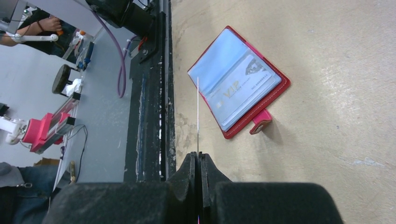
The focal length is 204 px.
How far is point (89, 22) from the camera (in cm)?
87.7
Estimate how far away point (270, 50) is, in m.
0.262
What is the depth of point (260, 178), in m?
0.216
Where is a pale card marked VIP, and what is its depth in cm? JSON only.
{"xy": [240, 89], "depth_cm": 26.3}
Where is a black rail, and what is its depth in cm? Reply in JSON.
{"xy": [150, 93], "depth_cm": 43.5}
